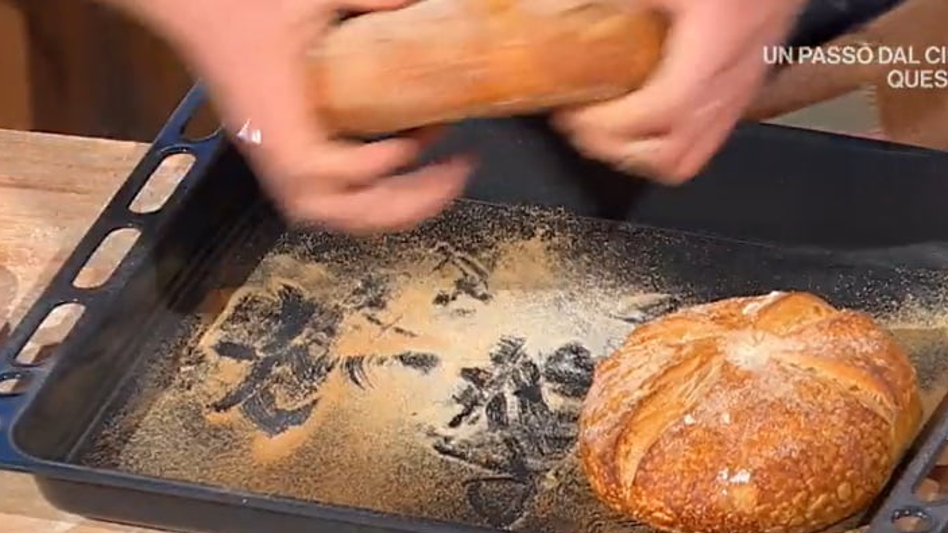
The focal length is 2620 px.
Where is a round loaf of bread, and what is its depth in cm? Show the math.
Position in the image: (749, 420)
Edge pixels: (579, 445), (919, 393)
Span in the image = √((919 - 579)² + (445 - 393)²) = 344 px
Physical span ≈ 13.3 cm
Distance = focal length × physical span / span in the image = 2620 × 13.3 / 344 = 101.3 cm
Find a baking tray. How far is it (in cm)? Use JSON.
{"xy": [519, 339], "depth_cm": 110.9}
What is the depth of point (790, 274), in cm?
113.1
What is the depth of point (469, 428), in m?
1.062
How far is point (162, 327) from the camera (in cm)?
110.8
